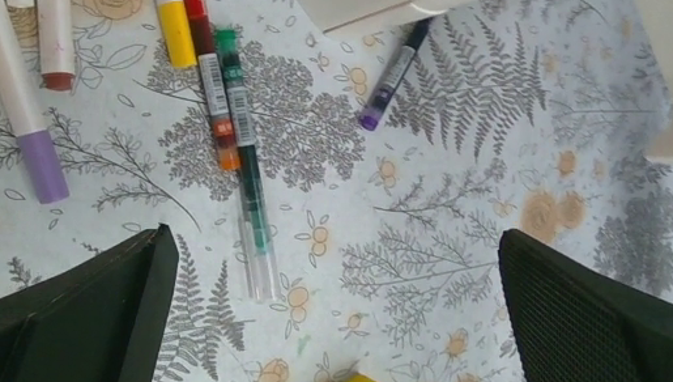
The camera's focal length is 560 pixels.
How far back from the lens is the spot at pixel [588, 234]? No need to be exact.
around 18 inches
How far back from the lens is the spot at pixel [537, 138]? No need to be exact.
around 17 inches
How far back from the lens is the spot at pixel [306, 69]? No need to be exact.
around 12 inches
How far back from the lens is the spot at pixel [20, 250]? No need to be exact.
around 9 inches
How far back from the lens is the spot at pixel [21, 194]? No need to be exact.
around 9 inches
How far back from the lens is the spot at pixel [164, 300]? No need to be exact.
around 6 inches
